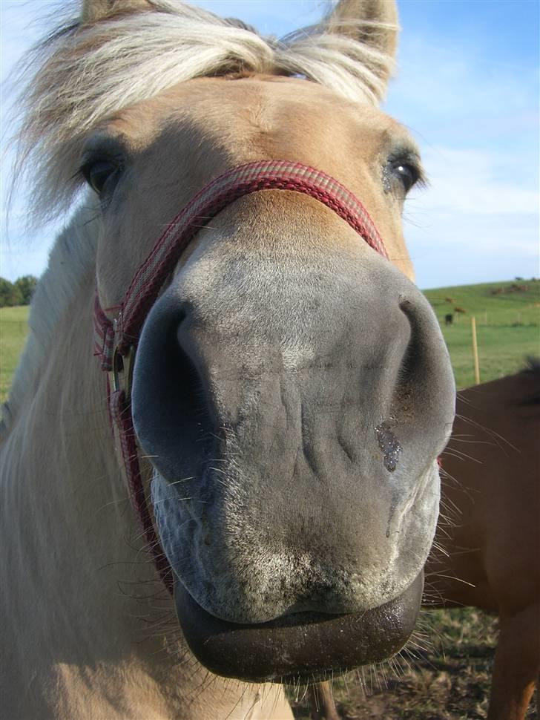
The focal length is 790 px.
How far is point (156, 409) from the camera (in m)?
0.450
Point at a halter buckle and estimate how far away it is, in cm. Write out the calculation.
Pixel: (122, 370)
Opposite edges: (125, 398), (130, 345)
Span in the image = sqrt((130 - 125)^2 + (398 - 345)^2) = 53 px
Physical span ≈ 3.9 cm
Depth = focal length * physical span / span in the image = 790 * 3.9 / 53 = 58.1 cm
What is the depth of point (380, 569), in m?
0.428
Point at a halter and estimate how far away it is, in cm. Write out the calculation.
Pixel: (156, 276)
Opposite edges: (112, 427), (281, 160)
Span in the image = sqrt((281 - 112)^2 + (427 - 160)^2) = 316 px
Physical span ≈ 21.3 cm
Depth = focal length * physical span / span in the image = 790 * 21.3 / 316 = 53.2 cm
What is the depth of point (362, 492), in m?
0.421
